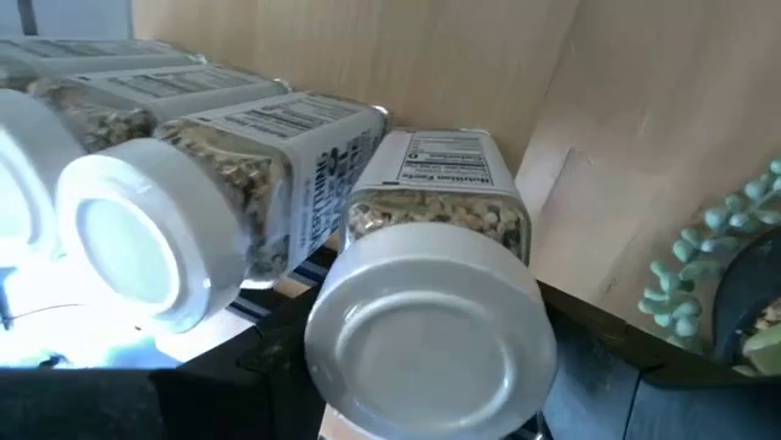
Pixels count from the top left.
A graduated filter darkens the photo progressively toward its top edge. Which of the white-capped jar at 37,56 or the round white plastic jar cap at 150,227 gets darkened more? the white-capped jar
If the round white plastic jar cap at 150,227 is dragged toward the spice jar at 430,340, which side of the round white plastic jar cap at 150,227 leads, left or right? right
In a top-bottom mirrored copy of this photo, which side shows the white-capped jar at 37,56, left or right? left
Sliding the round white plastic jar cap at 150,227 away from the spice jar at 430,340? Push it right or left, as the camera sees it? left
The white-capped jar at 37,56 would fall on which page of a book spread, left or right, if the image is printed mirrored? right
